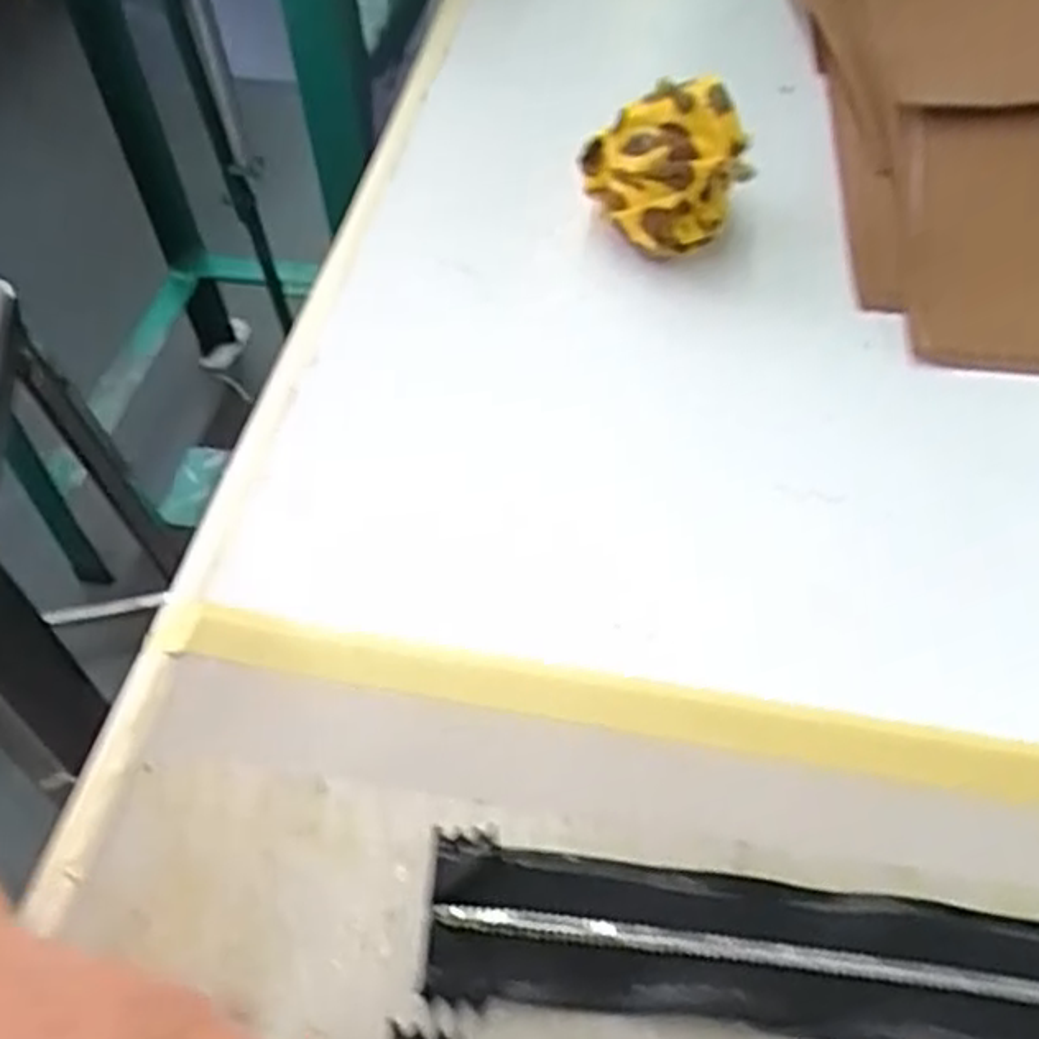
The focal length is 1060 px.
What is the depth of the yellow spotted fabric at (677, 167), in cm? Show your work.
Opposite edges: (604, 215), (735, 104)
True size: about 6.0 cm
Size in the image = sqrt((735 - 604)^2 + (215 - 104)^2) = 172 px
Depth = focal length * true size / size in the image = 1060 * 6.0 / 172 = 37.0 cm
